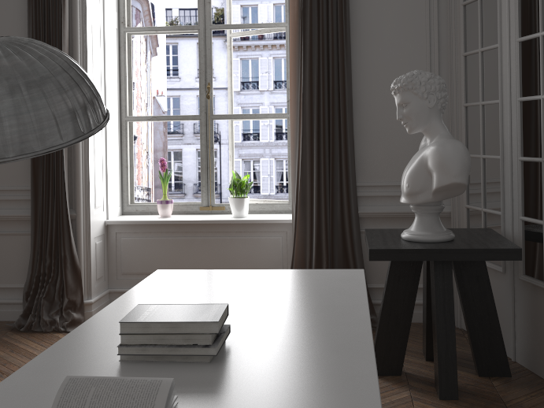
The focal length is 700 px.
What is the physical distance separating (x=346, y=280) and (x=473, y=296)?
1317 mm

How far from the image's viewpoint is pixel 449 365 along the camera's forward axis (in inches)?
140

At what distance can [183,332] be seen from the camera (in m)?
1.83

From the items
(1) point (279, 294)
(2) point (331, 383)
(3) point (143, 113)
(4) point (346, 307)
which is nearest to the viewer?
(2) point (331, 383)

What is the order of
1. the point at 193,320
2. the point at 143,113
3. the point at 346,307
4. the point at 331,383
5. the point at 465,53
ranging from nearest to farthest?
the point at 331,383 → the point at 193,320 → the point at 346,307 → the point at 465,53 → the point at 143,113

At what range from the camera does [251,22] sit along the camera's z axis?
840 centimetres

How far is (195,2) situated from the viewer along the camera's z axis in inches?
331

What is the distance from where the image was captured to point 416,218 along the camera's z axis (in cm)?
377

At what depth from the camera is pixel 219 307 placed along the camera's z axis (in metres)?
1.96

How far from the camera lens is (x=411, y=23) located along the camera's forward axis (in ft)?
15.6

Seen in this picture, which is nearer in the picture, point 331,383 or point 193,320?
point 331,383

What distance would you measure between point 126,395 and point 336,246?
3504mm

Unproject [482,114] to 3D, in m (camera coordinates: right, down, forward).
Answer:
(1.32, -0.56, 4.28)

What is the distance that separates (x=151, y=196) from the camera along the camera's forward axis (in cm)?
859

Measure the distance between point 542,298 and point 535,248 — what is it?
26 centimetres

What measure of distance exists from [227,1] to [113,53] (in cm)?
115

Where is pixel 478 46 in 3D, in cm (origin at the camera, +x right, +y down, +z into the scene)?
(130, -99, 430)

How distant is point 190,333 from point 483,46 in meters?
3.12

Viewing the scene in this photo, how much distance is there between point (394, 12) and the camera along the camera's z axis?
15.7ft

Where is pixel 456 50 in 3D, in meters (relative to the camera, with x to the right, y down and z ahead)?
(1.24, -1.03, 4.59)

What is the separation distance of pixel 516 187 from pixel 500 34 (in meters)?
0.91

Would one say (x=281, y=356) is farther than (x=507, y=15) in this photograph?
No
